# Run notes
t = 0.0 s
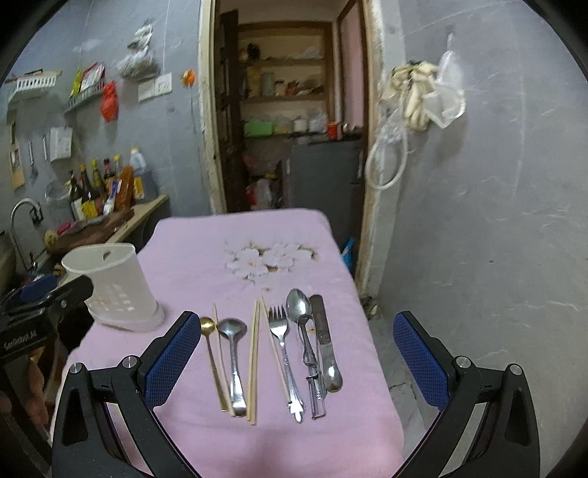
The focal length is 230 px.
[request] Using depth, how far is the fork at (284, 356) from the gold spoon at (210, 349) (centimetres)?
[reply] 10.2 centimetres
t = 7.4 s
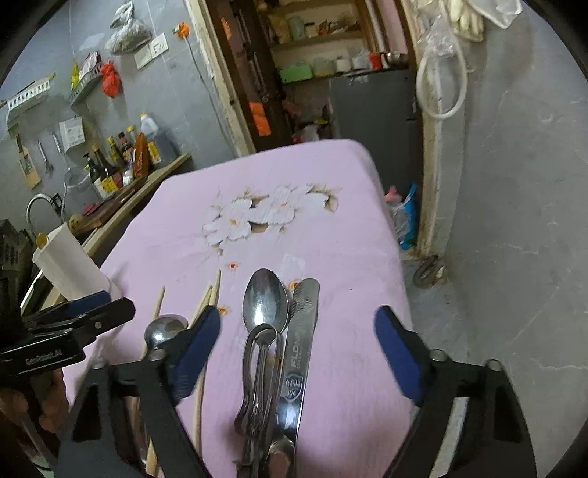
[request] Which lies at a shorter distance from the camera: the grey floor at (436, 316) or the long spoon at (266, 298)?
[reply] the long spoon
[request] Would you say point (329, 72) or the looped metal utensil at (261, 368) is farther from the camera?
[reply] point (329, 72)
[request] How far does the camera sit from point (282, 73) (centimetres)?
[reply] 140.0 centimetres
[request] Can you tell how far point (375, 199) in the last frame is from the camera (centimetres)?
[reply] 24.9 centimetres
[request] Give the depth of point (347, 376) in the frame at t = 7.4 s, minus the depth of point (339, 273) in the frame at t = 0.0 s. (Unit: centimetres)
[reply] -29.0 centimetres
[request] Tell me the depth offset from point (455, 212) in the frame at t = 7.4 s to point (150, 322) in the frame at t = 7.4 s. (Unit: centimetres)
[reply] -59.9 centimetres
